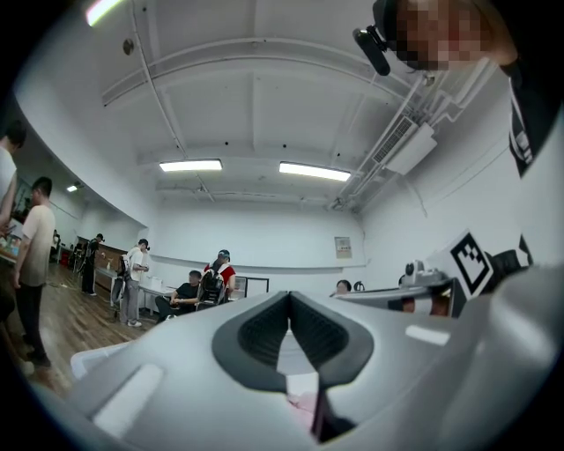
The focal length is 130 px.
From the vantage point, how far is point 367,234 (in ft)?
10.017

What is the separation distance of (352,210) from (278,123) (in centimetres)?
284.0

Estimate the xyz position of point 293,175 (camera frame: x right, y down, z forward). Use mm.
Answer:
(187, -1048, 2721)

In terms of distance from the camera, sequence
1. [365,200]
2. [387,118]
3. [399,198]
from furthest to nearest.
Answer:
[365,200], [399,198], [387,118]

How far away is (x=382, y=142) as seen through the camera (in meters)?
1.640

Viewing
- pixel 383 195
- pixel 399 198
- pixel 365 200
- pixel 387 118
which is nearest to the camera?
pixel 387 118

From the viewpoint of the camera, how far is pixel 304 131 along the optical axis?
6.240 feet

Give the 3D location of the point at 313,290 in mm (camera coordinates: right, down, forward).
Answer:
(633, 1427, 2690)

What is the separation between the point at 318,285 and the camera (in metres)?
2.732

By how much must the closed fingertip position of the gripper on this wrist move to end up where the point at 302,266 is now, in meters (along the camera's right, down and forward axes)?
(0.397, 0.859, 2.708)

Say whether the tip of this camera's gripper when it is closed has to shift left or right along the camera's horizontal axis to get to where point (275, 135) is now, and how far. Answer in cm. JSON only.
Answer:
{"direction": "left", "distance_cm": 15.5}

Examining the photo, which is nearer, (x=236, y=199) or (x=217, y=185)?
(x=217, y=185)

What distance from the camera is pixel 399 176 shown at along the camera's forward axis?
2.108 m

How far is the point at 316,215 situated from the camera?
3.283 metres

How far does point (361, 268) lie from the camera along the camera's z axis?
293.3 centimetres

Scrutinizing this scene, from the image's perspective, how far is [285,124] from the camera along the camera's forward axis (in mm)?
1797

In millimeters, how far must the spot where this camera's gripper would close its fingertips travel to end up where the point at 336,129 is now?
2503

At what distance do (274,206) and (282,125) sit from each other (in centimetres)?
182.6

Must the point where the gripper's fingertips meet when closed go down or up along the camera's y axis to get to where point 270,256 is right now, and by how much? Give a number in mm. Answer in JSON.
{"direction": "down", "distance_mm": 640}

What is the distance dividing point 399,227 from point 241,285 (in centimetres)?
319.3

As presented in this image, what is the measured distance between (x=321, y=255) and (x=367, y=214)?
163.3 centimetres

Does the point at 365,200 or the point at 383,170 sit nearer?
the point at 383,170

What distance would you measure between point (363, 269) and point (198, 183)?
455.4cm

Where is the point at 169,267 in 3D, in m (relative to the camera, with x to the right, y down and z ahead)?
(-2.718, 1.011, 2.504)

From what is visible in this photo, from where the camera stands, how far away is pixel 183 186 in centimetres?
274.9

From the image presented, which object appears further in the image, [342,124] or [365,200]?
[365,200]

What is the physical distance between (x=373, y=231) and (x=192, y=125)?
4.292m
